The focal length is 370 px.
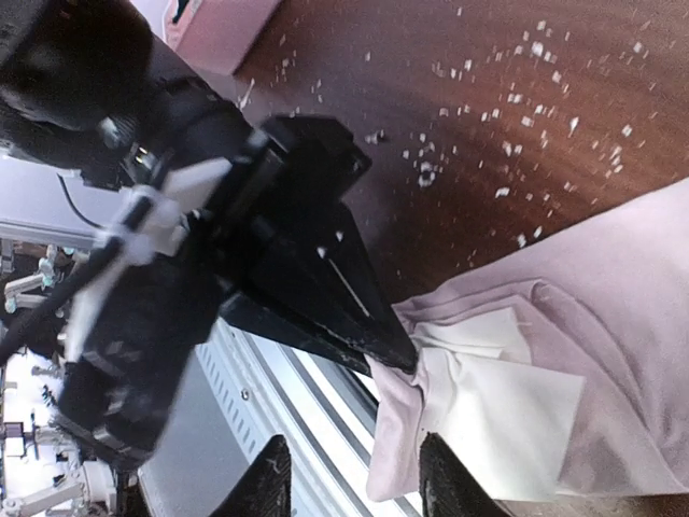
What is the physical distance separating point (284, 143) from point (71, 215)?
77.4 centimetres

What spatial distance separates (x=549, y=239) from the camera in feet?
0.442

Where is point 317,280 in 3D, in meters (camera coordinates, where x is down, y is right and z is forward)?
(0.008, -0.011, 0.123)

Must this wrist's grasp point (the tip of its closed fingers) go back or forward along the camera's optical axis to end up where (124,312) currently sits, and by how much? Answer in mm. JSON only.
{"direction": "back", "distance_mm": 26}

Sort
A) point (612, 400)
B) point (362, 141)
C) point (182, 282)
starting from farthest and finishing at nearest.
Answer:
point (362, 141) → point (612, 400) → point (182, 282)

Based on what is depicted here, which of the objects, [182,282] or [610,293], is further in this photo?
[610,293]

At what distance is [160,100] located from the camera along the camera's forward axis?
12.8cm

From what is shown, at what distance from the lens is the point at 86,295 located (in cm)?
6.2

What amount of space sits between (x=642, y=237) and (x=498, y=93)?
9.6 centimetres

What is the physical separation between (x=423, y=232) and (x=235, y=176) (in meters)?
0.101

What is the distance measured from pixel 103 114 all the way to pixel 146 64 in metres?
0.026

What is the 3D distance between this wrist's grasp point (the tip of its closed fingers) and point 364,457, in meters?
0.116

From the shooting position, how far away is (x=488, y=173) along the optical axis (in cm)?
15.9

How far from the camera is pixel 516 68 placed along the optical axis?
151mm

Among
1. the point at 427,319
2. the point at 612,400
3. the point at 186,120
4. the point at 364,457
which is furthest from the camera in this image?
the point at 364,457

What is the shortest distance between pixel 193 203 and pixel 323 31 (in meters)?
0.236

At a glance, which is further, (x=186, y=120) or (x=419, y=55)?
(x=419, y=55)

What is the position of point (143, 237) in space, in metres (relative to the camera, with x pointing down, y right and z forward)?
(-0.004, -0.049, 0.078)

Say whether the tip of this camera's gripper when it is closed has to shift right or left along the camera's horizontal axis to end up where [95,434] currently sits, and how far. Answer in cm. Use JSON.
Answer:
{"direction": "left", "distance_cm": 5.2}

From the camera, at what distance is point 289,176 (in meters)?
0.119

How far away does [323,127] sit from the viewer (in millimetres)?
131

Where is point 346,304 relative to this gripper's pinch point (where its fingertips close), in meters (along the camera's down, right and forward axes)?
(-0.037, -0.003, 0.038)

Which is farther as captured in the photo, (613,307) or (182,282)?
(613,307)

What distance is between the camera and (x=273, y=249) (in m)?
0.117

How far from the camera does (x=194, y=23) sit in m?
0.305

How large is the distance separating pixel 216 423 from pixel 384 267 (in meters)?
0.238

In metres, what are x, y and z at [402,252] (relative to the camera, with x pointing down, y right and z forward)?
(-0.002, 0.027, 0.190)
